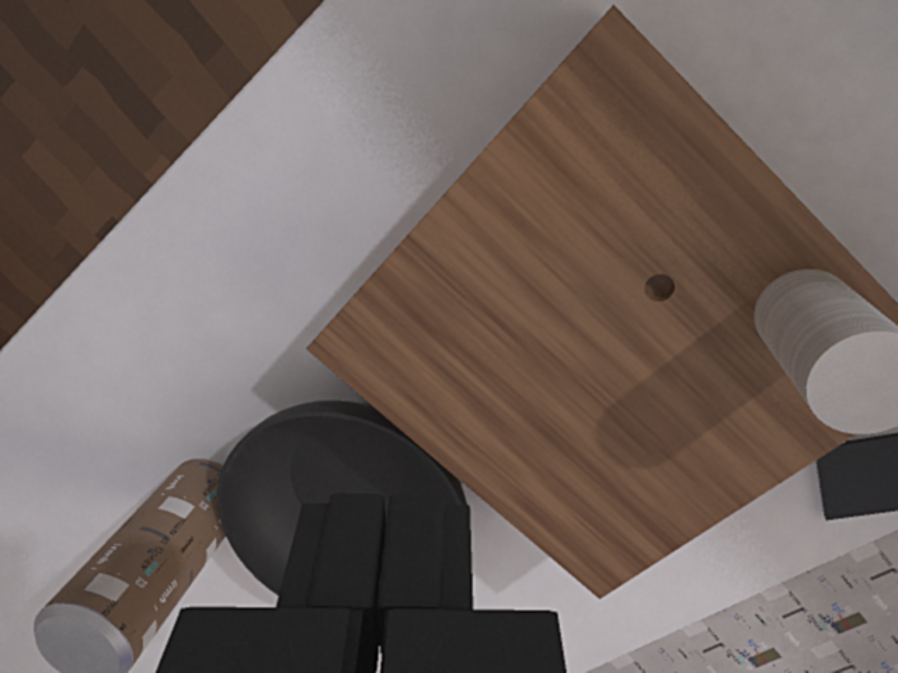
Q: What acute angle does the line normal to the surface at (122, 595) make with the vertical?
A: ~90°
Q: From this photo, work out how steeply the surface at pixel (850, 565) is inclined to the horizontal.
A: ~0°
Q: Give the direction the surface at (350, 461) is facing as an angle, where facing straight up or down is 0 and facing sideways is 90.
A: ~0°
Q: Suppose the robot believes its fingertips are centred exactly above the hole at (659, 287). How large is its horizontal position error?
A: ~3 in
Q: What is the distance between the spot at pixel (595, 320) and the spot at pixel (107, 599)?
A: ~11 in
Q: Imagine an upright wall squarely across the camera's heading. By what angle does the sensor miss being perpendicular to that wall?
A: ~25°
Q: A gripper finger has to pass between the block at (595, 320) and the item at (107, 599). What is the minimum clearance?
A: ~6 in
